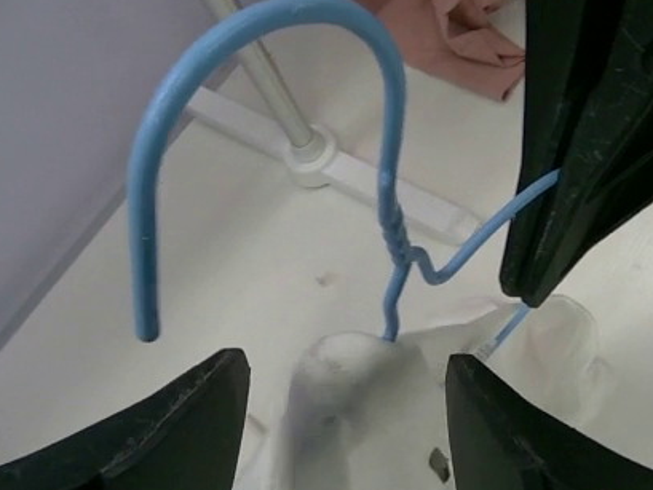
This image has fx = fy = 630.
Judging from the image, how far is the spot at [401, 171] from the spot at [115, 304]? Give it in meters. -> Around 0.324 m, point to point.
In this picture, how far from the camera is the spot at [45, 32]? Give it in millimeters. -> It's about 585 mm away.
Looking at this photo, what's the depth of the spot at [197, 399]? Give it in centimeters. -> The camera is 11.3 cm from the spot at [197, 399].
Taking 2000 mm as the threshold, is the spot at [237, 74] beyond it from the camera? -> no
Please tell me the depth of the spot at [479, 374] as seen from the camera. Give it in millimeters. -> About 122 mm from the camera.
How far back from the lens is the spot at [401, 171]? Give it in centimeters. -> Its depth is about 60.8 cm.
